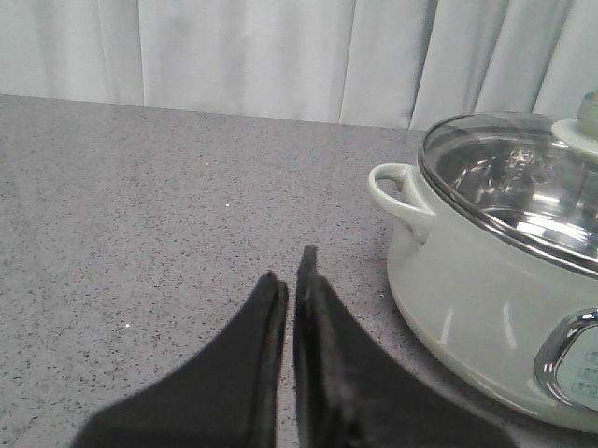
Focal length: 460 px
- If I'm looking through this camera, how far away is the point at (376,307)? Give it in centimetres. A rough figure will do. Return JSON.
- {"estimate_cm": 40}
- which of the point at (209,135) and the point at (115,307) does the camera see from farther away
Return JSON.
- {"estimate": "point at (209,135)"}
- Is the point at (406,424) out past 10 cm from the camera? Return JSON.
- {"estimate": false}
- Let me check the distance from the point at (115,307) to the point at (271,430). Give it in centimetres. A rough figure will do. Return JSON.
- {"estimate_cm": 32}
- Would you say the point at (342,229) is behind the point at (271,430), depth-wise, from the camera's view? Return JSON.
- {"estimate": true}
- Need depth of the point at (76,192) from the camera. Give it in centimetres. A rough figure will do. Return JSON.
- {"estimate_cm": 52}
